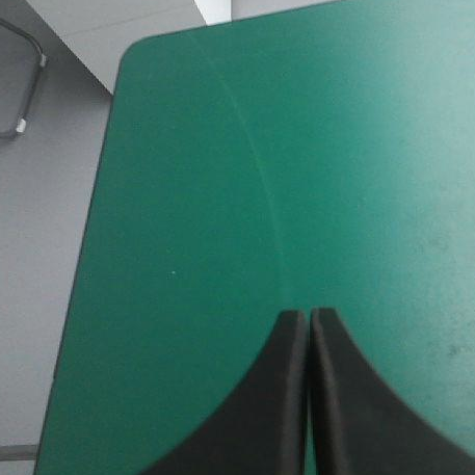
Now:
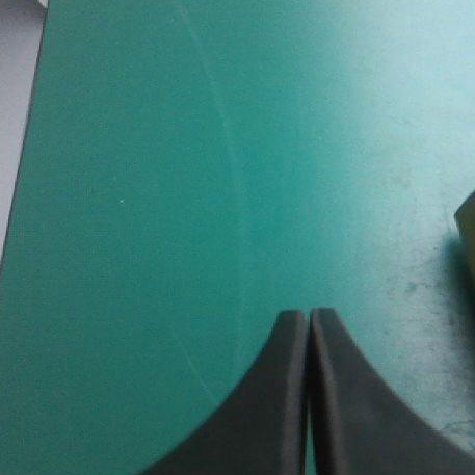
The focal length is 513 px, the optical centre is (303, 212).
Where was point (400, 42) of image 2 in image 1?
[434, 112]
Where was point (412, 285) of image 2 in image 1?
[453, 348]
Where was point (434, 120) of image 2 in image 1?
[470, 184]
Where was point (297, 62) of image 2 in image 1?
[338, 136]
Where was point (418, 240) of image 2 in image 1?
[458, 302]
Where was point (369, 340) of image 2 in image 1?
[412, 404]
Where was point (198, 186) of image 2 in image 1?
[247, 253]
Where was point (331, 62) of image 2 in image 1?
[369, 135]
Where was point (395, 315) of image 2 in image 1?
[438, 378]
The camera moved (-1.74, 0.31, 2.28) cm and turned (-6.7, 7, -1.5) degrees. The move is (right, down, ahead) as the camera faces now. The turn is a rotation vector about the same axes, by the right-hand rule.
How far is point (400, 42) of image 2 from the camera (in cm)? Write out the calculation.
Match in image 1: (434, 112)
Lens distortion: small
Corrected for the turn = (434, 112) rotated by (6.7, -7, 1.5) degrees = (375, 54)
Shift in x = 375 - 400 = -25 px
Pixels from centre = 375 - 303 = 72 px
Depth = (focal length * move right - pixels from centre * move ahead) / shift = (513 * (-1.74) - 72 * 2.28) / (-25) = (-892.62 - 164.16) / (-25) = -1056.78 / (-25) = 42.3 cm
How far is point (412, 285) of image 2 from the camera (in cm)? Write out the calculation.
Match in image 1: (453, 348)
Lens distortion: small
Corrected for the turn = (453, 348) rotated by (6.7, -7, 1.5) degrees = (382, 286)
Shift in x = 382 - 412 = -30 px
Pixels from centre = 382 - 303 = 79 px
Depth = (focal length * move right - pixels from centre * move ahead) / shift = (513 * (-1.74) - 79 * 2.28) / (-30) = (-892.62 - 180.12) / (-30) = -1072.74 / (-30) = 35.8 cm
